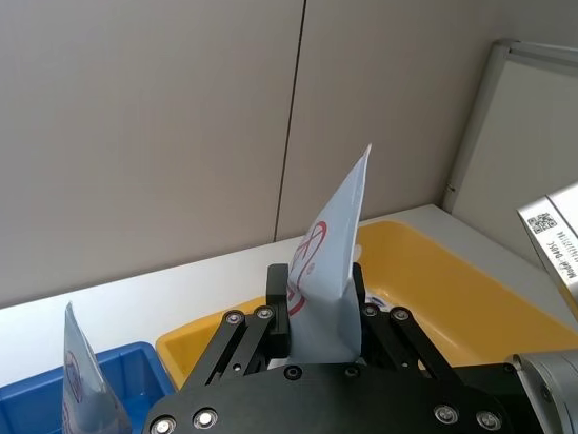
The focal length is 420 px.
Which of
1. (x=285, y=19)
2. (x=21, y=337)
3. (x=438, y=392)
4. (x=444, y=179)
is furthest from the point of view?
(x=444, y=179)

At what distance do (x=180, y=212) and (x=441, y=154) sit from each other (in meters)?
0.600

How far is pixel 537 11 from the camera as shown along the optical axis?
2.734 feet

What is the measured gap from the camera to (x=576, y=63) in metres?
0.680

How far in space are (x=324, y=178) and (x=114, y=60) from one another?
39.6 centimetres

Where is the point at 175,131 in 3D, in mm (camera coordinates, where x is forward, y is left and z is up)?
(545, 147, 111)

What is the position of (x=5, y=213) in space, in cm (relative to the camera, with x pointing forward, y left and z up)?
(48.0, 32.5, 0.4)

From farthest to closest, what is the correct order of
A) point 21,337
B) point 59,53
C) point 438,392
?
point 21,337 → point 59,53 → point 438,392

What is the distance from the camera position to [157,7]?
462 millimetres

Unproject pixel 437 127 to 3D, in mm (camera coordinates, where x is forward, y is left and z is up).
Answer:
(859, -309, 185)

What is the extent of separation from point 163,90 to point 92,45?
0.090m

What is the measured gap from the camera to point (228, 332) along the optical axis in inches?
5.96

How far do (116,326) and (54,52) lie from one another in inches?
12.70

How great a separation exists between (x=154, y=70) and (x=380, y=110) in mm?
402

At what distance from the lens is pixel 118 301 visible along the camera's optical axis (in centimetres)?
56.5

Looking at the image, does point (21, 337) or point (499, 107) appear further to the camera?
point (499, 107)

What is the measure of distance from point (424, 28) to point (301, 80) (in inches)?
9.88

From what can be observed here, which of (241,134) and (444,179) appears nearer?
(241,134)

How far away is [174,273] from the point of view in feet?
2.084

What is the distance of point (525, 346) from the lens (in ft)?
1.621

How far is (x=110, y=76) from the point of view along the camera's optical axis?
1.539 feet

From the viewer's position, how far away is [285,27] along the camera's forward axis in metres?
0.557

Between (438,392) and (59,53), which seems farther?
(59,53)
